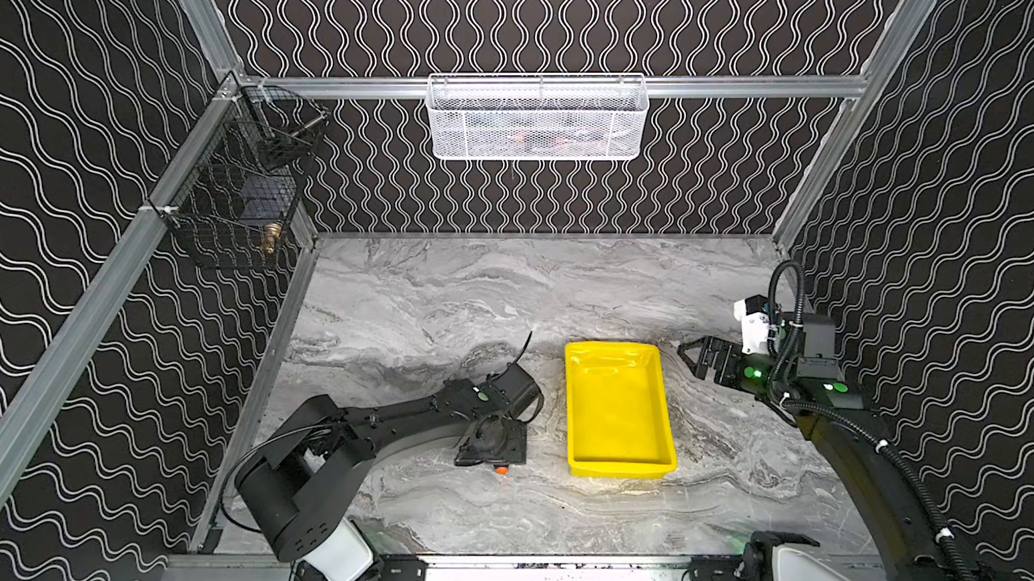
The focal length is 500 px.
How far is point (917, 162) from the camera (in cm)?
84.0
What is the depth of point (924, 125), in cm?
83.1
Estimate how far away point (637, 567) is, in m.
0.790
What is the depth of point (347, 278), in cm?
114.8
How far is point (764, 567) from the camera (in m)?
0.673
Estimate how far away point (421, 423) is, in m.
0.548
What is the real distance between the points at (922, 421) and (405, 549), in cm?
87.3
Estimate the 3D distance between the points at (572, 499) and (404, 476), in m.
0.292
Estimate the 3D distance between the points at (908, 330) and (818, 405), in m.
0.440
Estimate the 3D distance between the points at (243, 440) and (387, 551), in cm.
37.3
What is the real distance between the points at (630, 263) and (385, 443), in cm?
81.4
